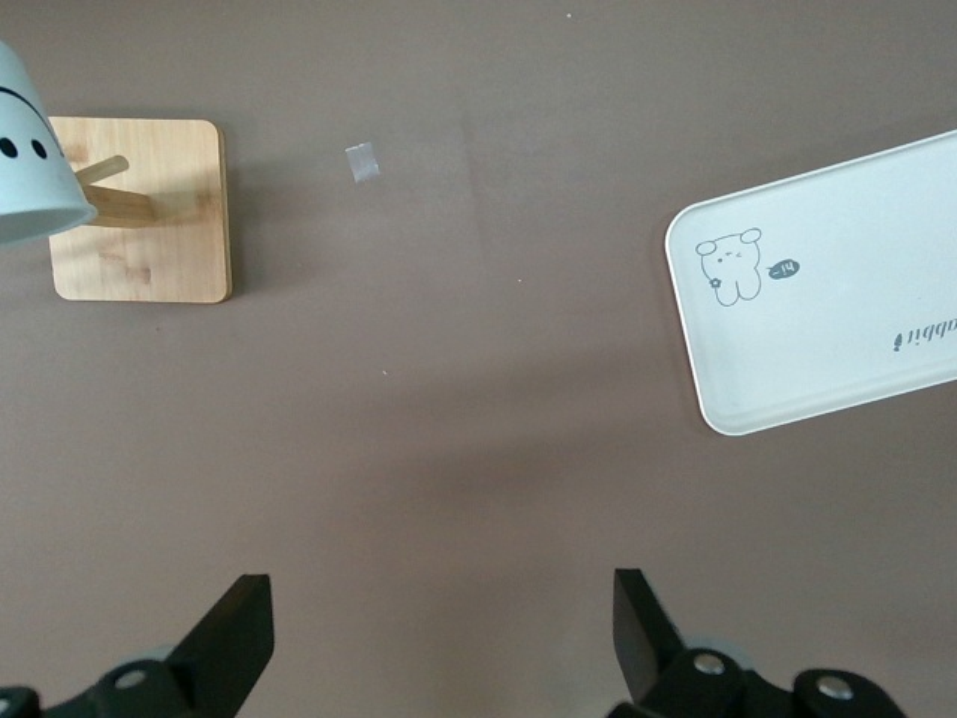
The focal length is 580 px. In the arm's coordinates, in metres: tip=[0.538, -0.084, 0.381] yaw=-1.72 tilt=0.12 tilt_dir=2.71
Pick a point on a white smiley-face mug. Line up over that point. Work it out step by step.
White smiley-face mug: at (45, 202)
Going straight down, the gripper lands at: (485, 348)
Offset right in the image ≈ -0.201 m
Offset up in the image ≈ 0.119 m
Image right, in the arm's axes = (cos(yaw), sin(yaw)) = (cos(-1.72), sin(-1.72)) = (-0.149, -0.989)
Image up, in the arm's axes = (-sin(yaw), cos(yaw)) = (0.989, -0.149)
Move = offset right * image right + offset up * image up = -0.201 * (-0.149, -0.989) + 0.119 * (0.989, -0.149) = (0.148, 0.181) m
Goal = tip + move = (0.538, -0.084) + (0.148, 0.181) = (0.686, 0.097) m
Distance to move = sqrt(0.148^2 + 0.181^2) = 0.234 m
Already lined up (within 0.02 m)? 0.234 >= 0.02, so no
